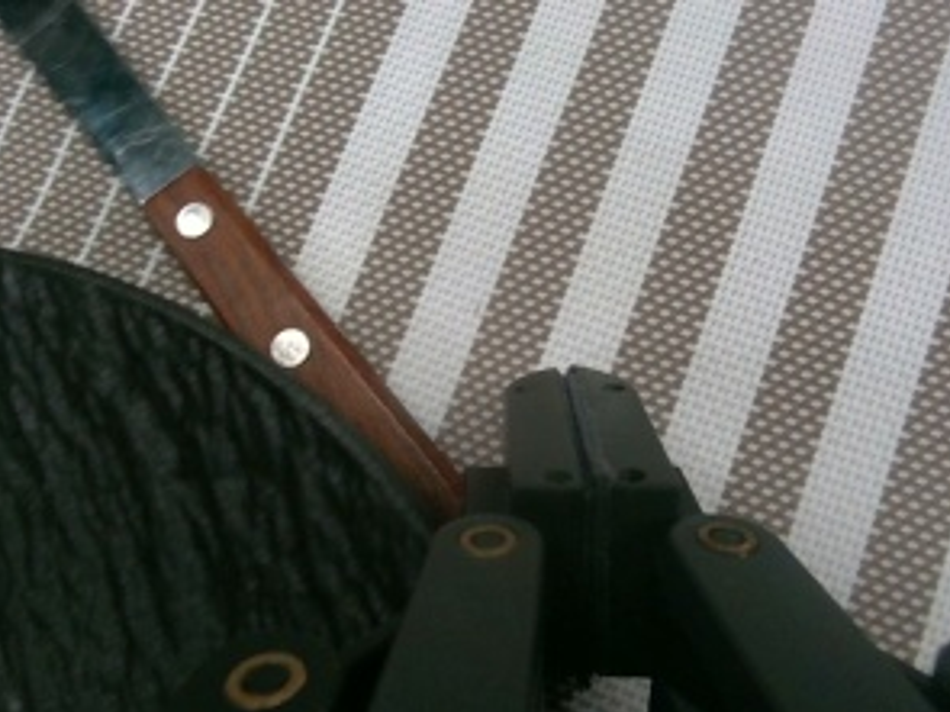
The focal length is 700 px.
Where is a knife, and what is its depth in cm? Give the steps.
Location: (265, 304)
Endpoints: (193, 281), (255, 230)
Size in pixels = sqrt((255 - 193)**2 + (281 - 230)**2) = 80 px
Real size ~ 1.3 cm
Depth = focal length * real size / size in pixels = 700 * 1.3 / 80 = 11.4 cm
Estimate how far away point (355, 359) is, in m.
0.109
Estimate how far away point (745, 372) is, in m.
0.111
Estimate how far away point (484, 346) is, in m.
0.114
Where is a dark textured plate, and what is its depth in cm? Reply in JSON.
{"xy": [104, 507], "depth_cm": 10.1}
